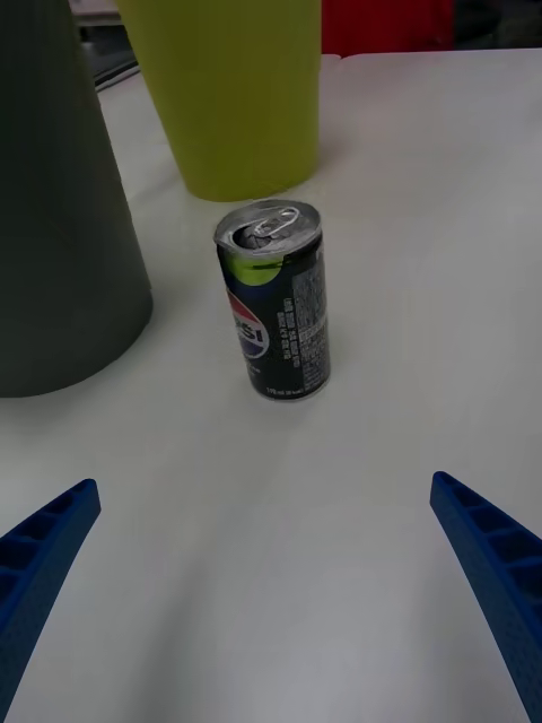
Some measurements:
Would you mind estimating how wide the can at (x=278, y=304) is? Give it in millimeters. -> About 49 millimeters across.
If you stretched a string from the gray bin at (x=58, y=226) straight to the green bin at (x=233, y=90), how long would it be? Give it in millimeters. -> Looks like 231 millimeters.
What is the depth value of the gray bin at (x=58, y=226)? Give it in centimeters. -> It's 24.3 centimeters away.
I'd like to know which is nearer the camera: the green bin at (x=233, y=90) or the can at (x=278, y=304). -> That would be the can.
